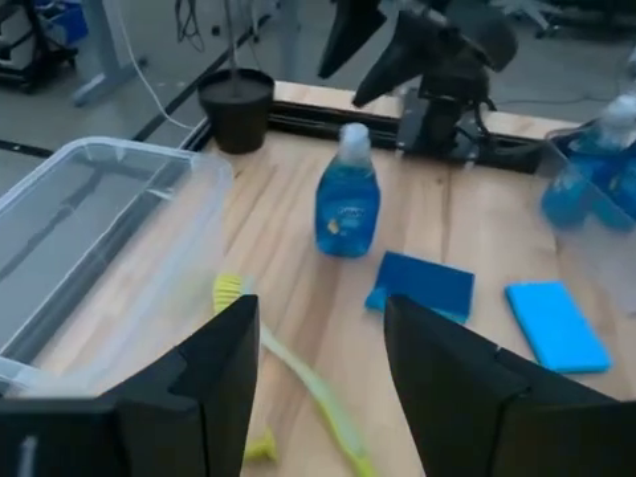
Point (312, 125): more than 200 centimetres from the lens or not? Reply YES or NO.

NO

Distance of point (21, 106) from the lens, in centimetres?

Seen from the camera, point (21, 106) lies at a depth of 243.1 centimetres.

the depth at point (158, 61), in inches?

The estimated depth of point (158, 61) from the camera is 115.3 inches.

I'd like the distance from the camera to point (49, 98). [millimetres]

Looking through the camera, point (49, 98) is about 2514 millimetres away.

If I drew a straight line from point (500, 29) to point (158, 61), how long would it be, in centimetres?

As the crow flies, point (500, 29) to point (158, 61) is 313.1 centimetres.

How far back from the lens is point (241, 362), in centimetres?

From the viewpoint of this photo, point (241, 362) is 8.1 centimetres away.

